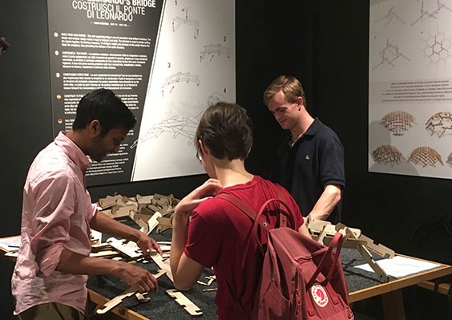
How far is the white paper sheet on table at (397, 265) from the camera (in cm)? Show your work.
Opposite edges: (354, 267), (440, 265)
Physical size ≈ 39.5 cm
Size in pixels = √((440 − 354)² + (267 − 265)²) = 86 px
Focal length ≈ 560 px
Distance from the camera = focal length × physical size / size in pixels = 560 × 39.5 / 86 = 257.2 cm
